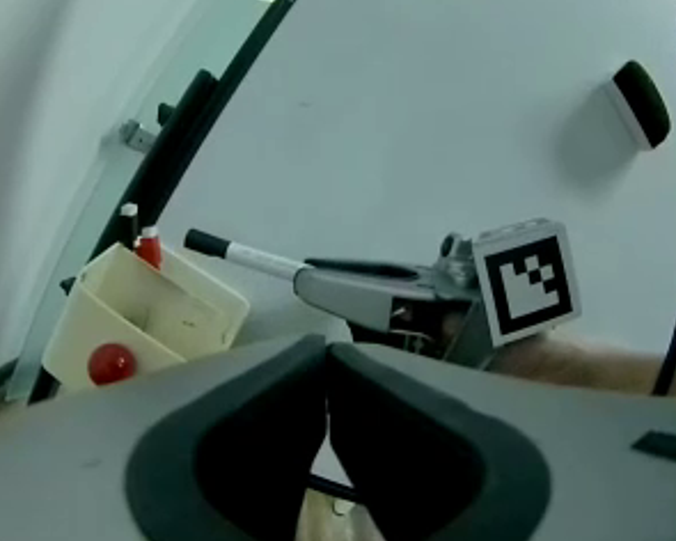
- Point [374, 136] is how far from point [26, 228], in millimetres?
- around 801 millimetres
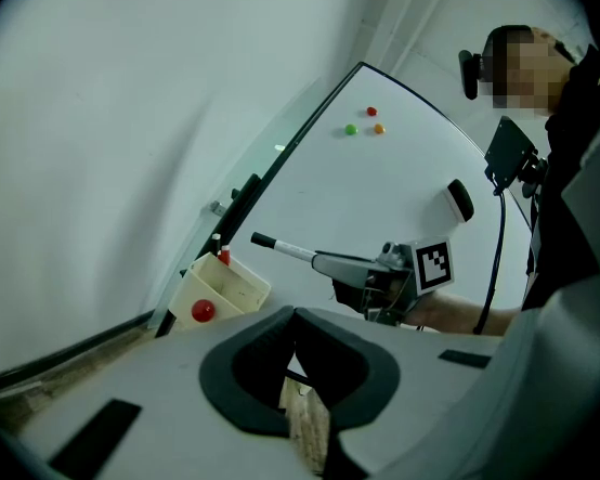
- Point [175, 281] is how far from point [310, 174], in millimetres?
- around 914 millimetres
